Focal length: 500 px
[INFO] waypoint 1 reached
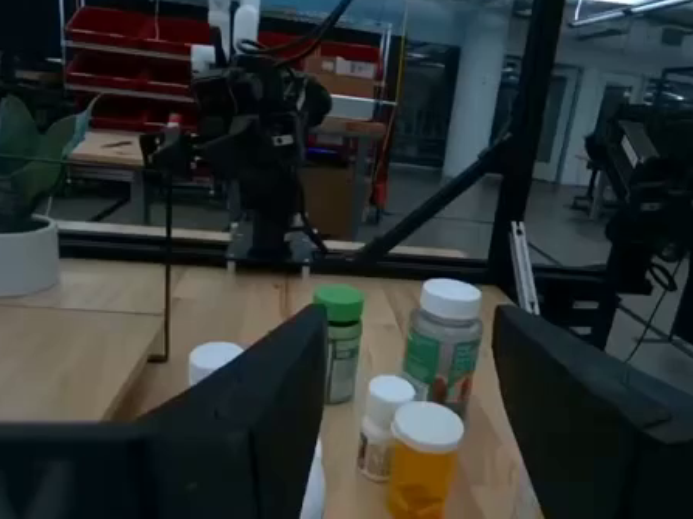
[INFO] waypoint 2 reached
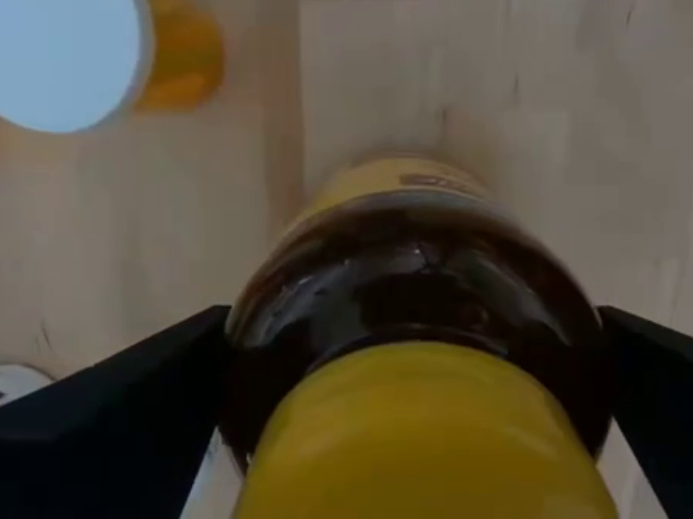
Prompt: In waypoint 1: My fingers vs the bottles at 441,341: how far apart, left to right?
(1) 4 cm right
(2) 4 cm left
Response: (1) 4 cm right

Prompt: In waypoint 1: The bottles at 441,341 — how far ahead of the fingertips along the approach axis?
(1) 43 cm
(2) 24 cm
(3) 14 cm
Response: (2) 24 cm

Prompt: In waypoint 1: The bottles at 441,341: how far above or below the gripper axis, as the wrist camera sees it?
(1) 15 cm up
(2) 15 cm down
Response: (2) 15 cm down

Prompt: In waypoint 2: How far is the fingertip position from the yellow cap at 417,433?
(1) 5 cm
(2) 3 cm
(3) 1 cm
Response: (1) 5 cm

